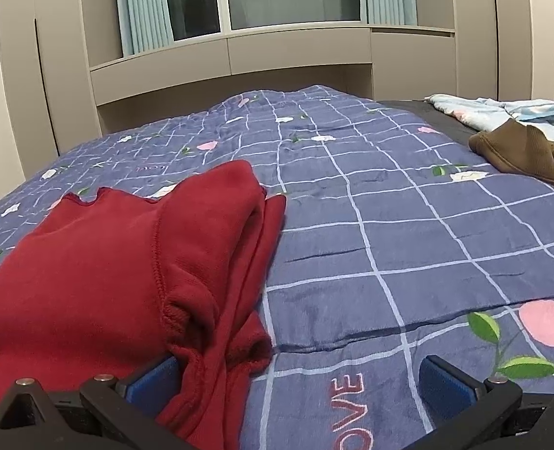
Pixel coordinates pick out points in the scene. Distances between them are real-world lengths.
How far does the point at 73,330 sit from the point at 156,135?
0.866 metres

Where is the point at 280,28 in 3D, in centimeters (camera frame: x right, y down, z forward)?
(0.3, -95.2, 157.1)

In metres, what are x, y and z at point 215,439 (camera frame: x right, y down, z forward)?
(-0.023, 0.074, 0.110)

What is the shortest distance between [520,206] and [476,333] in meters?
0.179

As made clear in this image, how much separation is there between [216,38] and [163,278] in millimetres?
1682

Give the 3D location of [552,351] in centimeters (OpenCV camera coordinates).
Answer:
(13.5, 5.8, 13.3)

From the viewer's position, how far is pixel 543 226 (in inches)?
9.40

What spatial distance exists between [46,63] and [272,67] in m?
1.183

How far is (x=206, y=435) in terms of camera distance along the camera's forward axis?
0.111 m

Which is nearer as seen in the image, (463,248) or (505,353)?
(505,353)

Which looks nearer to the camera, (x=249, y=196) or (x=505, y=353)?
(x=505, y=353)

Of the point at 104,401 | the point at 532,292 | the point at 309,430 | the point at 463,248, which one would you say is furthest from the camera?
the point at 463,248

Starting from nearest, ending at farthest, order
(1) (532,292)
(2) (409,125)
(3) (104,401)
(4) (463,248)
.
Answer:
(3) (104,401)
(1) (532,292)
(4) (463,248)
(2) (409,125)

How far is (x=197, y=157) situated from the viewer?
24.84 inches

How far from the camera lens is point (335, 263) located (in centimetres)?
22.9

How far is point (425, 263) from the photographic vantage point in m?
0.220

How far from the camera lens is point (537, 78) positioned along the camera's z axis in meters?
1.599

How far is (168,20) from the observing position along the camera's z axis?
185.7 centimetres

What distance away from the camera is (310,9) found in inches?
86.10

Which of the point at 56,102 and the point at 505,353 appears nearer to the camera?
the point at 505,353

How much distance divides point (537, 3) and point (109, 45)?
244.7 centimetres

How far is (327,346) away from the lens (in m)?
0.170

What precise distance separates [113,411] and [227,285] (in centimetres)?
11.5
